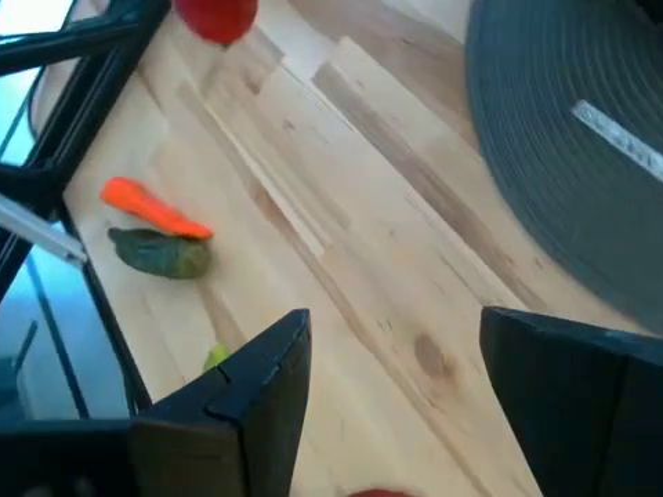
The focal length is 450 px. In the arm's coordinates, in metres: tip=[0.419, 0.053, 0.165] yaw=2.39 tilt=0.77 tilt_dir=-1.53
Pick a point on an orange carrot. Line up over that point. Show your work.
Orange carrot: at (125, 195)
Where the gripper would land: (548, 321)
Error right in the image ≈ -0.370 m
Error up in the image ≈ 0.119 m
Image right, in the arm's axes = (cos(yaw), sin(yaw)) = (cos(2.39), sin(2.39)) = (-0.731, 0.683)
Image up, in the arm's axes = (-sin(yaw), cos(yaw)) = (-0.683, -0.731)
Move = error right · image right + error up · image up = -0.370 · (-0.731, 0.683) + 0.119 · (-0.683, -0.731) = (0.189, -0.340) m
Goal = tip + move = (0.419, 0.053) + (0.189, -0.340) = (0.608, -0.287) m
Distance to move = √(0.189² + (-0.340)²) = 0.389 m
Already lined up (within 0.02 m)? 0.389 ≥ 0.02, so no
